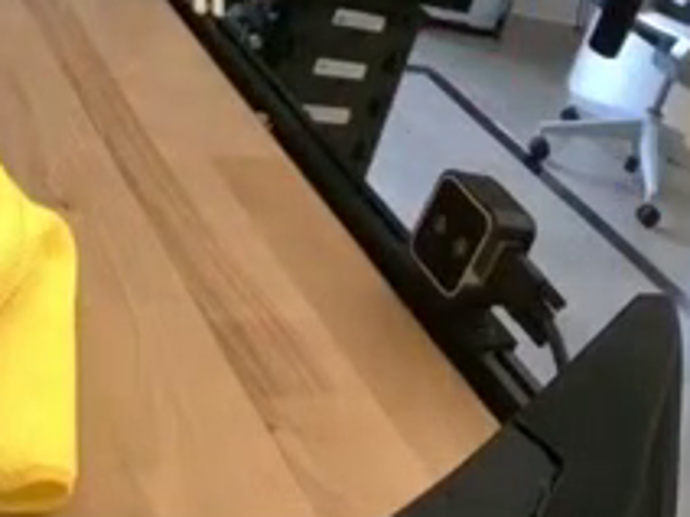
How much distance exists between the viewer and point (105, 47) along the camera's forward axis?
635mm

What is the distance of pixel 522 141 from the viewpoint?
11.498 ft

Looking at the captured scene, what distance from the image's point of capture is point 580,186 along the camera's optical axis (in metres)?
3.206

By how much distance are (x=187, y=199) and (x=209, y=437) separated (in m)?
0.161

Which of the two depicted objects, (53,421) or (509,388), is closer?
(53,421)

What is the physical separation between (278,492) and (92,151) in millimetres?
223

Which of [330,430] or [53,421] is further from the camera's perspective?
[330,430]

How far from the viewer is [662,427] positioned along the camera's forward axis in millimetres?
75

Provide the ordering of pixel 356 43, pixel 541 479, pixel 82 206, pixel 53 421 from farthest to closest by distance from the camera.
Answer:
pixel 356 43, pixel 82 206, pixel 53 421, pixel 541 479

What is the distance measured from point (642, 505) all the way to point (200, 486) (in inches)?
11.87

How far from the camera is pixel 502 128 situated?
3551 millimetres

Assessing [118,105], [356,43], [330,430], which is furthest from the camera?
[356,43]

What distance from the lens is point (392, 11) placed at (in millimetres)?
922

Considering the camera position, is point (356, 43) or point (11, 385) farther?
point (356, 43)

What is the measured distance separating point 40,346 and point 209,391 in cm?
6.0

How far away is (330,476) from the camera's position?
1.225 feet

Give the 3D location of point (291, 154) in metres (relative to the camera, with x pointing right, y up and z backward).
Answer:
(-0.026, 0.057, -0.599)

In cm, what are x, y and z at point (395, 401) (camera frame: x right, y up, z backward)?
(2.1, -5.5, -42.0)

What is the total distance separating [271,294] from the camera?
460 millimetres

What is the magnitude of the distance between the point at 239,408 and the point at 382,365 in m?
0.068

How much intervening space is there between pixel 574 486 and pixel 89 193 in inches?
17.40

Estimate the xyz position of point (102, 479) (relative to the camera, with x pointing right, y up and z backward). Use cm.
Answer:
(-6.8, -6.4, -34.9)

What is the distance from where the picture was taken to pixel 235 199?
0.523m
